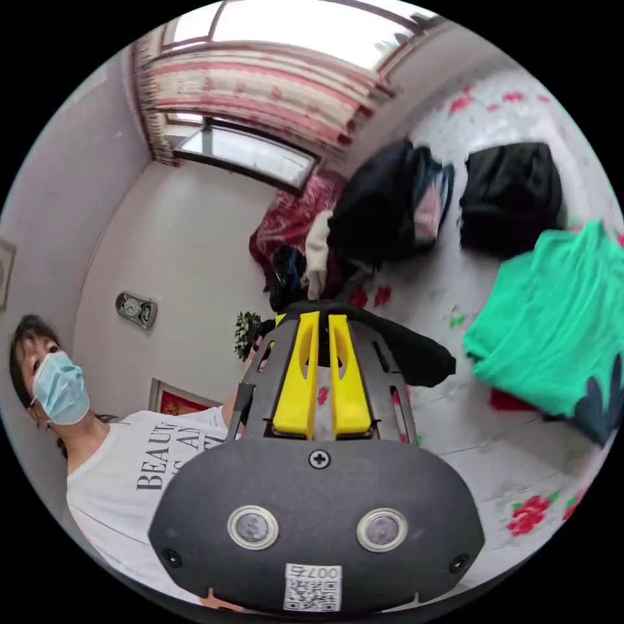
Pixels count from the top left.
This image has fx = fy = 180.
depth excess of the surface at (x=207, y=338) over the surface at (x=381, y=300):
98.6 cm
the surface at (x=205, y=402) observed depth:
154.7 cm
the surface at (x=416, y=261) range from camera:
47.1 cm
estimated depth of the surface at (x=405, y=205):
33.6 cm
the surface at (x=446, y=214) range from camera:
38.9 cm
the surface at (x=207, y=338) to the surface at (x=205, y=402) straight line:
65.1 cm
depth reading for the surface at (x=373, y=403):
6.4 cm
